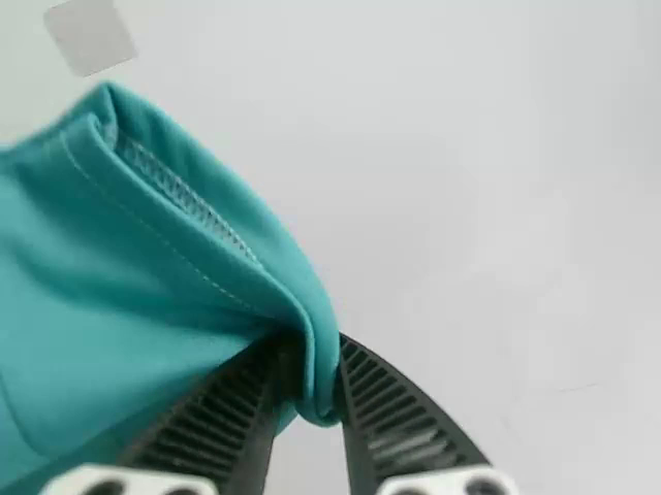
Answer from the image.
The z-distance from the camera to the surface at (438,328) is fifty-four centimetres.
The surface at (394,64) is at a depth of fifty-one centimetres.
From the surface at (339,193) to the surface at (460,262) it is sixteen centimetres.
The segment joining the surface at (394,64) and the surface at (479,342) has a length of thirty-three centimetres.
The range from the camera to the surface at (492,366) is fifty-five centimetres.
